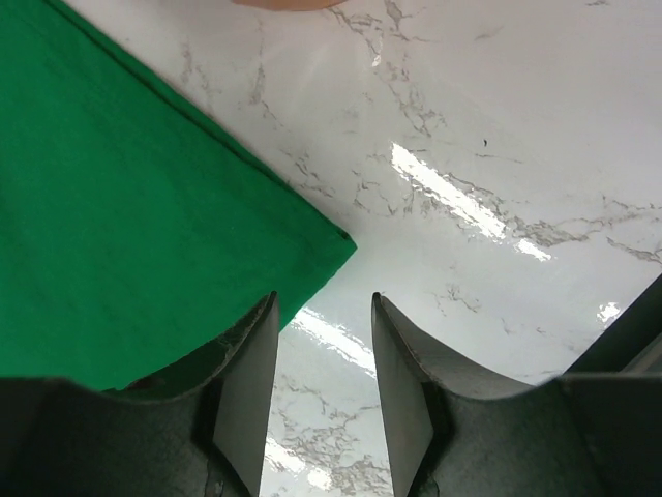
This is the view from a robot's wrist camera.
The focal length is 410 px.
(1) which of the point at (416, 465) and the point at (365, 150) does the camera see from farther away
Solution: The point at (365, 150)
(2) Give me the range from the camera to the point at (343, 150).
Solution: 185 millimeters
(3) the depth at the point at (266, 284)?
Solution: 201 millimeters
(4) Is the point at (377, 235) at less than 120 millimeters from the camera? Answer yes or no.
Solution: No
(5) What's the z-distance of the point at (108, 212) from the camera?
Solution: 198 millimeters
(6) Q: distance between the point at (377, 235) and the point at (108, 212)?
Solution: 133 millimeters
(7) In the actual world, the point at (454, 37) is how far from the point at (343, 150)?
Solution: 66 millimeters
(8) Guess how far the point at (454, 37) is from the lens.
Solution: 171 millimeters
